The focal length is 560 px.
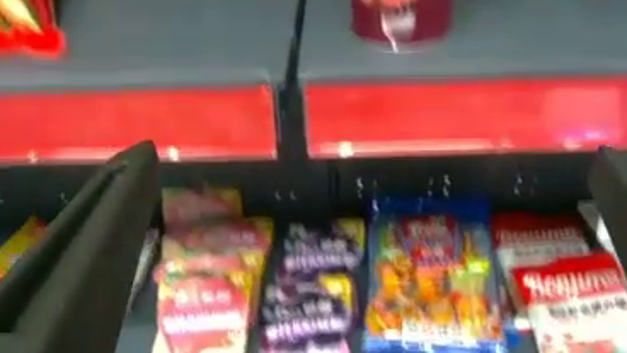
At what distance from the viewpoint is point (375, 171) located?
2.476 feet

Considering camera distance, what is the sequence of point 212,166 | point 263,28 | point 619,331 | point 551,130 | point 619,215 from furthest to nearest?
point 212,166, point 619,331, point 263,28, point 551,130, point 619,215

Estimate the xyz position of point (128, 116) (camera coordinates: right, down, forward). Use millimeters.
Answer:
(-110, -35, 340)

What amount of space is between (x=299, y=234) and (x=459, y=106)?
47.1 cm

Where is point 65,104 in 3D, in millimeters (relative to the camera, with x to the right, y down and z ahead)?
(-149, -43, 344)

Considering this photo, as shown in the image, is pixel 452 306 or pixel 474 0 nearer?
pixel 474 0

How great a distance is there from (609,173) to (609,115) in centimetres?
22.2

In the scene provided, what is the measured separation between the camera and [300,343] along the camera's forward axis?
2.096 feet

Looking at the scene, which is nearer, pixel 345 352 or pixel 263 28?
pixel 263 28

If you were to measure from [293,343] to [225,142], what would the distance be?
1.223ft

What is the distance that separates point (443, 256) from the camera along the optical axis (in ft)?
2.252

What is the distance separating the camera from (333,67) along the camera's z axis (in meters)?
0.327

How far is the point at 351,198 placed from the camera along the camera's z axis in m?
0.777

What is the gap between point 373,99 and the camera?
319 mm

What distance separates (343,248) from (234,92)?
436 mm

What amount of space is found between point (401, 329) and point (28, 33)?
1.514 feet

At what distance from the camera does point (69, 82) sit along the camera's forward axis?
343 mm

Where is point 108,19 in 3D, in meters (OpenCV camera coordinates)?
(-0.148, -0.113, 0.414)

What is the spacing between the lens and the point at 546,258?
0.683 m

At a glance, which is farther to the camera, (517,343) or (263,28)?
(517,343)

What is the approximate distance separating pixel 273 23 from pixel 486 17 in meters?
0.142

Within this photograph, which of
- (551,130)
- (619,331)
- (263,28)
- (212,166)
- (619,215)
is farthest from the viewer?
(212,166)

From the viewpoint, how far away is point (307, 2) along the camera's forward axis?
1.322 feet
